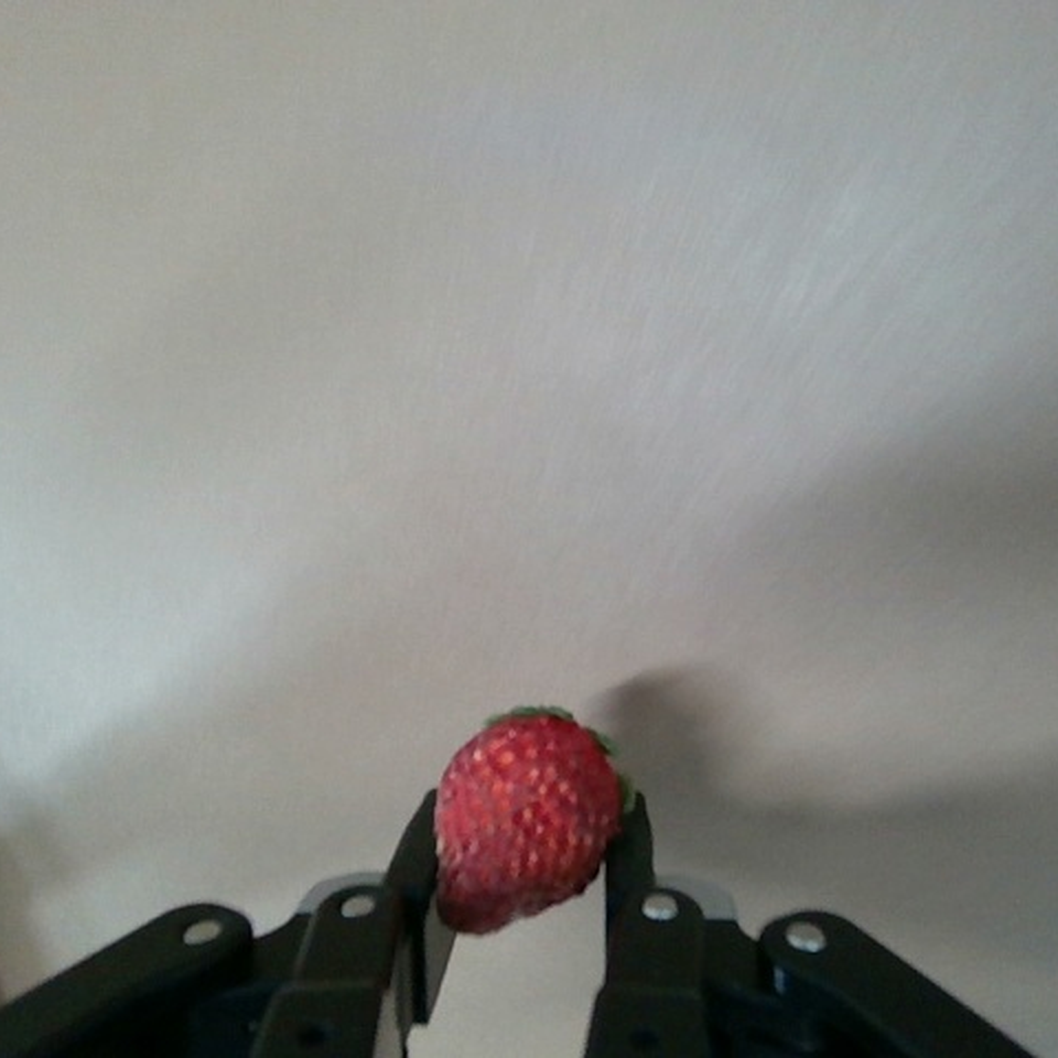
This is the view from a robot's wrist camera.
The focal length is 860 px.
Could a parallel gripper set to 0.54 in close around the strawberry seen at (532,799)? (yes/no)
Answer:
No.
